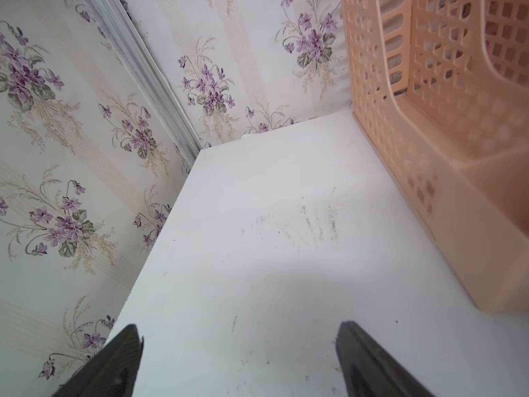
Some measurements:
Relative to the jaws, the side-to-side position of the peach slotted file holder located at (470,136) is 255 millimeters to the right.
In the wrist view, the vertical jog that puts the tool tip in line with the peach slotted file holder located at (470,136) is 34 millimeters up.
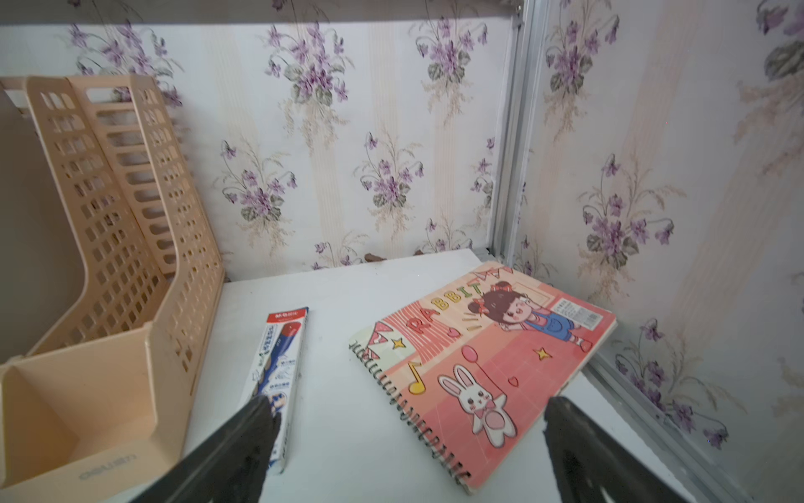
Relative to the jaws, the side-to-side position of the notebook located at (470,357) is 70 millimeters to the right.
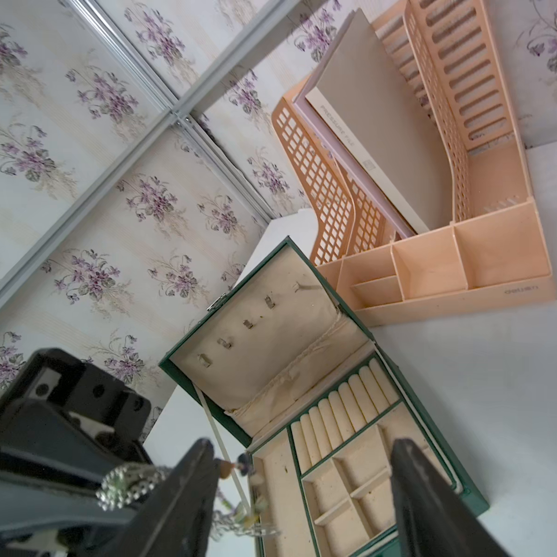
Relative to the jaws, the side-to-side position of the peach slotted file holder located at (476,265) is 226 millimeters to the right.
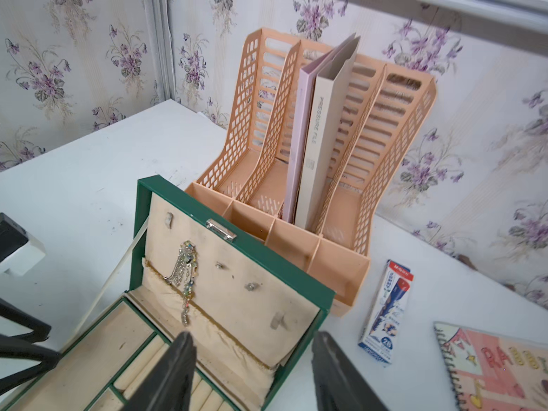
Relative to the jaws, the side-to-side position of the metal clasp located at (213,225) is 37 millimeters to the left.
